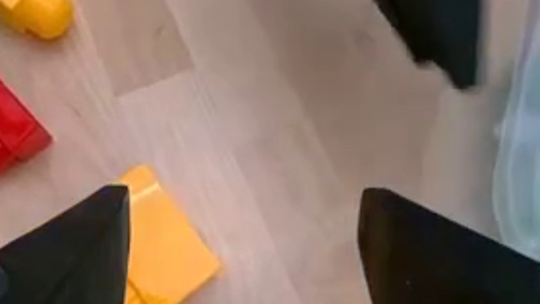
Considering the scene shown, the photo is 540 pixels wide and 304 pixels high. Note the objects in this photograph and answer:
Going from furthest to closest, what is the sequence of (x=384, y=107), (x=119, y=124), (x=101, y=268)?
(x=384, y=107)
(x=119, y=124)
(x=101, y=268)

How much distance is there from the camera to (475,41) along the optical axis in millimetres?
255

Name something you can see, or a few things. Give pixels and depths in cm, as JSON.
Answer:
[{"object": "yellow block", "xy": [151, 262], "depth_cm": 29.4}]

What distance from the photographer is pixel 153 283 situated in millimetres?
292

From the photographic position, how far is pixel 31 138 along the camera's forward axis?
297 millimetres

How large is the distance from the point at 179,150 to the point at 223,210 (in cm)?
4.0

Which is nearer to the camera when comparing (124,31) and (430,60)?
(430,60)

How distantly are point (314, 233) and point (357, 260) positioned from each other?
0.083ft

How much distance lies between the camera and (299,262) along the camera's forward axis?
12.97 inches

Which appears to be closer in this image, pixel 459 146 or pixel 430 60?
pixel 430 60

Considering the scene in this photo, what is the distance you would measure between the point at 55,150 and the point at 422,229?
0.268m

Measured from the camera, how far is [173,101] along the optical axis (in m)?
0.341

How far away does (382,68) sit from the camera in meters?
0.369

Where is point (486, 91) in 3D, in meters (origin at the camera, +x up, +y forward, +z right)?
(0.036, 0.377, 0.124)

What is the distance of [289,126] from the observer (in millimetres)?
349

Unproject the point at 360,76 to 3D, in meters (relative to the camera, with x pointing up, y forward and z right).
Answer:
(0.044, 0.366, 0.051)

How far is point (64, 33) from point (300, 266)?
181 millimetres

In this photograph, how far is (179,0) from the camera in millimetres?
359
